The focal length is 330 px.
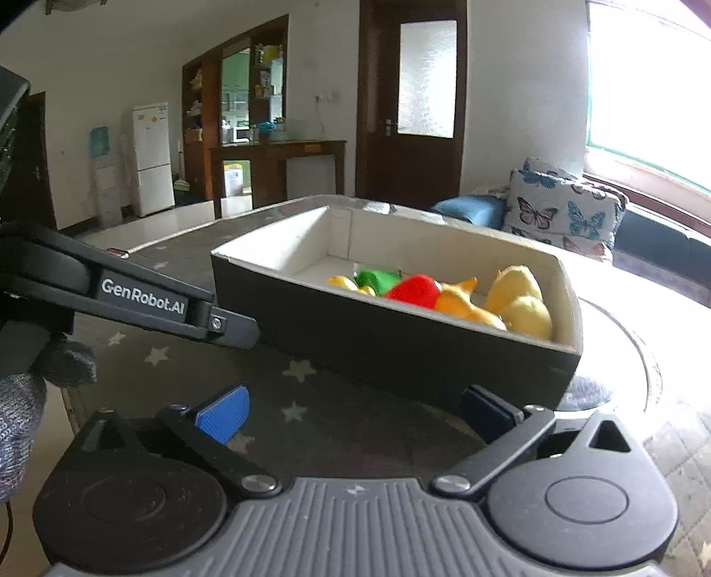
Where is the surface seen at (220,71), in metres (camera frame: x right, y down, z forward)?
(-1.760, -3.060, 3.212)

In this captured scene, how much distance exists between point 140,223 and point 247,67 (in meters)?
2.31

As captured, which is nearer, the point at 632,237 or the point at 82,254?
the point at 82,254

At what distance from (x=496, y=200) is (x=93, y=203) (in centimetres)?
444.2

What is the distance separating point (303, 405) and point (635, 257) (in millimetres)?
1915

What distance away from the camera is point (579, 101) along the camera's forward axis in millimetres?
1309

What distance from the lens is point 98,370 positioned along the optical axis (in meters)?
0.22

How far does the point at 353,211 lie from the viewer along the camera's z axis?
1.248ft

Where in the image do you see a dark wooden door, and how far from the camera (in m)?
(411, 102), 2.227 m

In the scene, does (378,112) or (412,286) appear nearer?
(412,286)

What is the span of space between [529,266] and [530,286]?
86 millimetres

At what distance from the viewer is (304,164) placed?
2.67m

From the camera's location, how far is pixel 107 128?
2.79 metres

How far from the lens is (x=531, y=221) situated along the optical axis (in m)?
1.43

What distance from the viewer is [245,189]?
401.5cm

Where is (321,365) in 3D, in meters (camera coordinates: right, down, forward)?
(-0.026, 0.045, 0.248)

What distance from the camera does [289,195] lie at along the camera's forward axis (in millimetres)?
2971

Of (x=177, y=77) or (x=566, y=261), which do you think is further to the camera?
(x=177, y=77)
